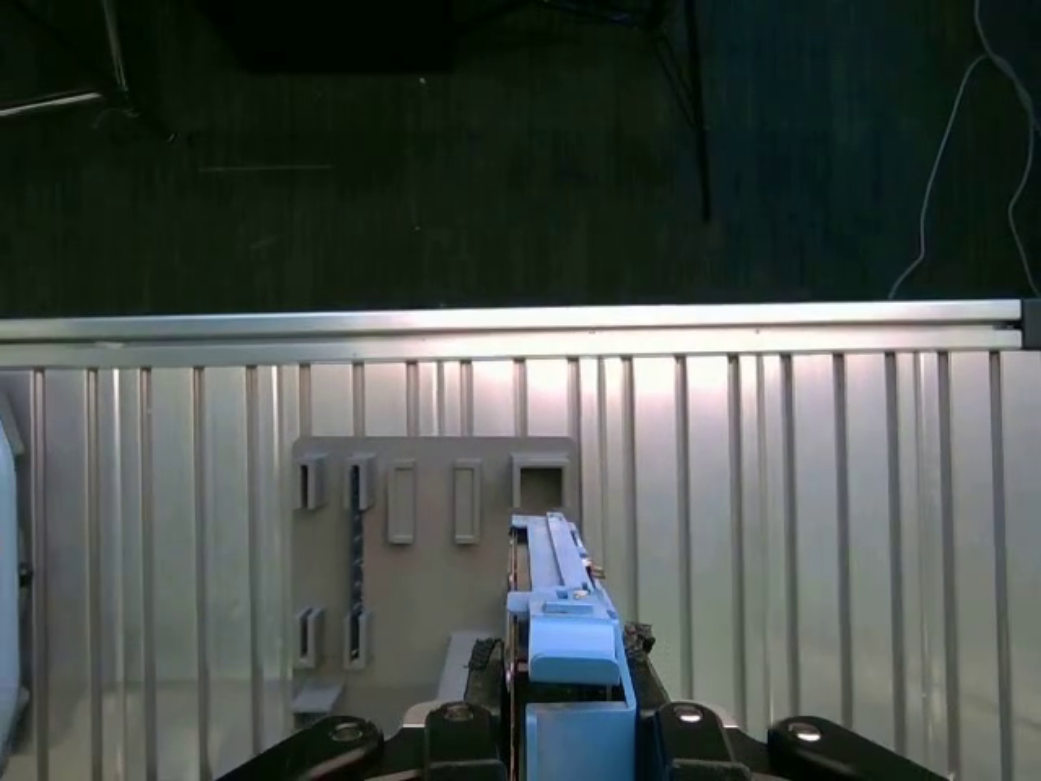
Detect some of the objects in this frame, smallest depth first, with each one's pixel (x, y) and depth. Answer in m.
1. light blue plastic object: [574, 628], 0.139 m
2. gray plastic board: [400, 544], 0.462 m

